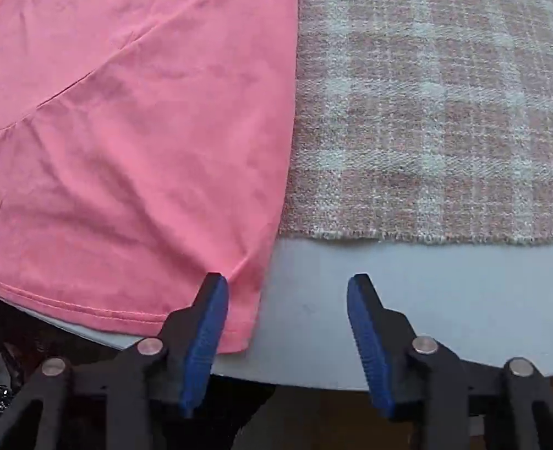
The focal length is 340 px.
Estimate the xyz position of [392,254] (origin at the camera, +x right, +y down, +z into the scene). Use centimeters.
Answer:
(5.8, 1.6, 16.4)

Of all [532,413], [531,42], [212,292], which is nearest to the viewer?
[532,413]

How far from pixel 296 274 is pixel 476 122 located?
0.129 metres

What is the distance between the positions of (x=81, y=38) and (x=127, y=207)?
160mm

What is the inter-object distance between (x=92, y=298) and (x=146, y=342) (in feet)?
0.433

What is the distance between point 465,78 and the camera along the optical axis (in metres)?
0.161

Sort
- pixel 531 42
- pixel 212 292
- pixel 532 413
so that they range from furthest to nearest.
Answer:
pixel 531 42 → pixel 212 292 → pixel 532 413

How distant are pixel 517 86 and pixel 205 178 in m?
0.192

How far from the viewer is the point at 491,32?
6.21 inches

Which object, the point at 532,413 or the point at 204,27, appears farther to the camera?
the point at 204,27

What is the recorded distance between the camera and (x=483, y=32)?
159 mm

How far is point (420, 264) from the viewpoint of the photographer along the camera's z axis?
16.1 cm

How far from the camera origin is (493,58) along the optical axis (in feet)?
0.515

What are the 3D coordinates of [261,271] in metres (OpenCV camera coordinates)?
(-0.007, 0.023, 0.170)

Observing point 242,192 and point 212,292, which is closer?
point 212,292

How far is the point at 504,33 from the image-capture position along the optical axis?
15.6cm

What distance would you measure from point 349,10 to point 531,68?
0.125m

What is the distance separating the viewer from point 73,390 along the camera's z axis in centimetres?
7.0

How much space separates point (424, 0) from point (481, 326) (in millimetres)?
200

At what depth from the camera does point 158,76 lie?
0.623ft

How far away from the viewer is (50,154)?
20.3 centimetres

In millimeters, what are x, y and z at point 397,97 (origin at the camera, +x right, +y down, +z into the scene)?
(67, -69, 169)
